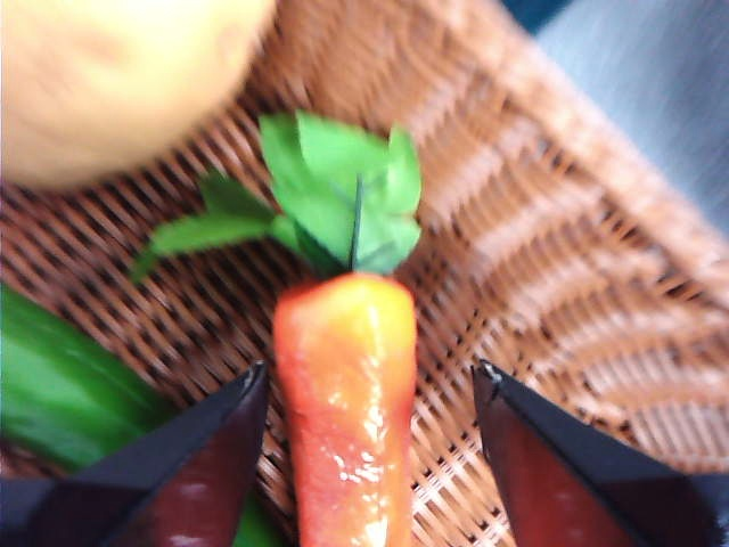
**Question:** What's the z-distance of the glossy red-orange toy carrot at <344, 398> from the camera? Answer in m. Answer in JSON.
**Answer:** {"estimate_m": 0.126}

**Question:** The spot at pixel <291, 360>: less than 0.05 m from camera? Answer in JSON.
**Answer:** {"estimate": false}

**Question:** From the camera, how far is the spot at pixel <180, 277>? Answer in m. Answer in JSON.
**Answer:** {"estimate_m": 0.166}

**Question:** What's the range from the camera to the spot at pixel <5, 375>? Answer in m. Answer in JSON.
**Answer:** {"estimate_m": 0.128}

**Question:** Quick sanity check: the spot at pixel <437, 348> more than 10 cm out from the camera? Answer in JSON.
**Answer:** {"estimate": true}

